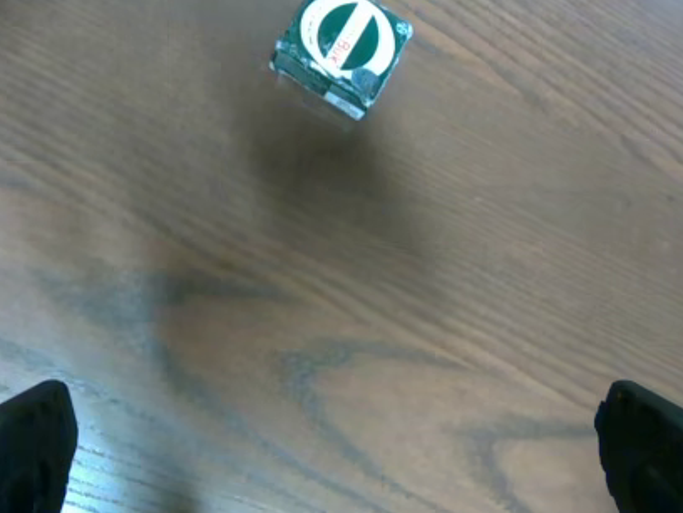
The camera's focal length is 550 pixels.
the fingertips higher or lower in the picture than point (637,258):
Lower
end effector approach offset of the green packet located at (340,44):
9.5 inches
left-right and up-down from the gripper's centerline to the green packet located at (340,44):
Right 0.2 inches; up 1.1 inches
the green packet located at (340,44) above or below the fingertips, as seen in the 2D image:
Above
